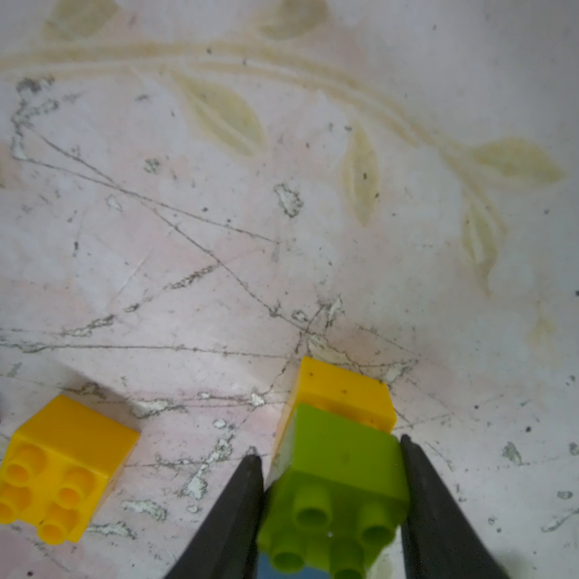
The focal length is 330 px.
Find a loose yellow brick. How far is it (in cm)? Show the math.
Location: (62, 466)
Endpoints: (8, 447), (102, 495)
Size in pixels = √((102 - 8)² + (495 - 447)²) = 106 px
Actual size ≈ 3.1 cm
Distance from the camera = focal length · actual size / size in pixels = 330 · 3.1 / 106 = 9.7 cm
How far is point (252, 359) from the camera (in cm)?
11.4
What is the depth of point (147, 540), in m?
0.136
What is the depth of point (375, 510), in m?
0.076
